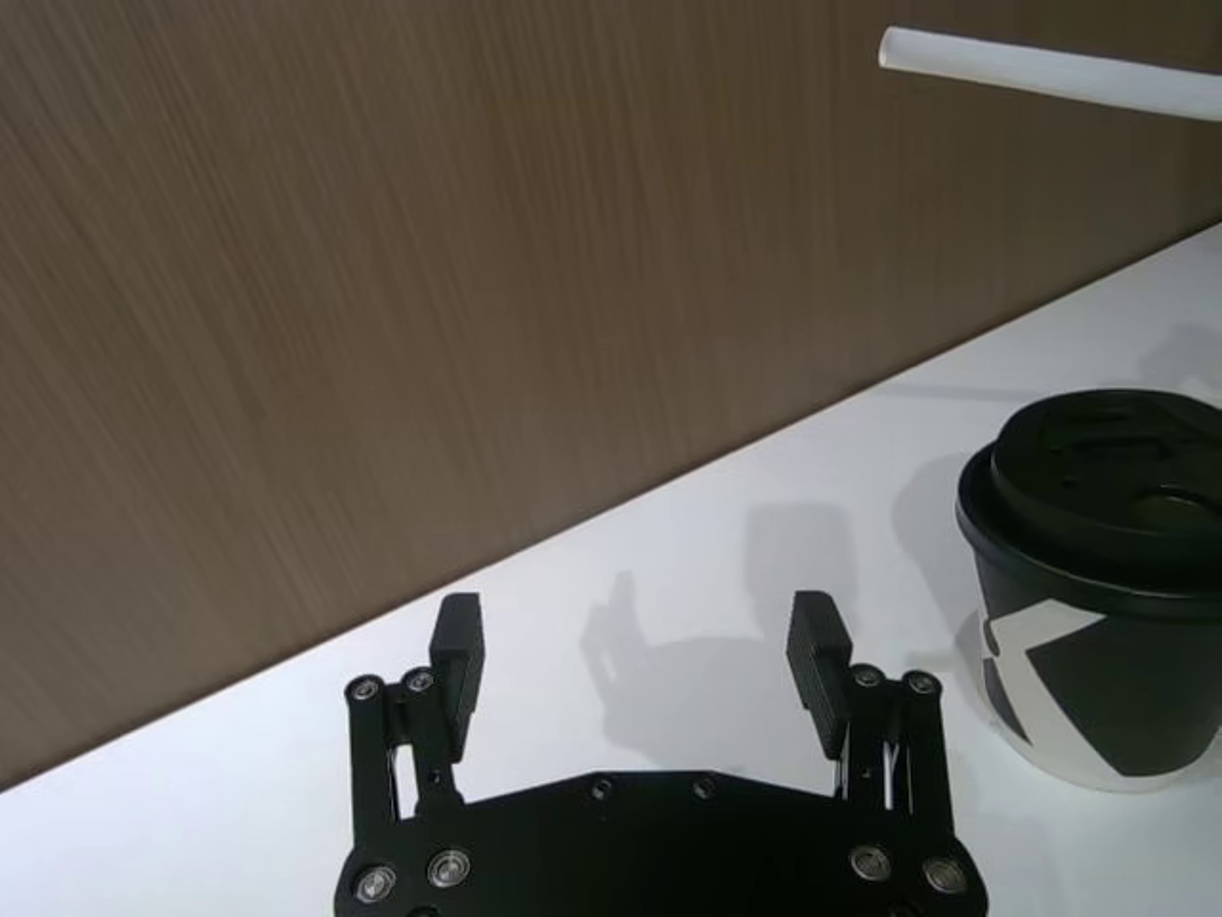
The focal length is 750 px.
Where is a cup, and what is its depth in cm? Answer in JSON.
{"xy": [1089, 511], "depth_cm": 19.4}
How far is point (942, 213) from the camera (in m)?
0.477
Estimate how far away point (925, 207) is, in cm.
46.8
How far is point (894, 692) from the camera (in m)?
0.151
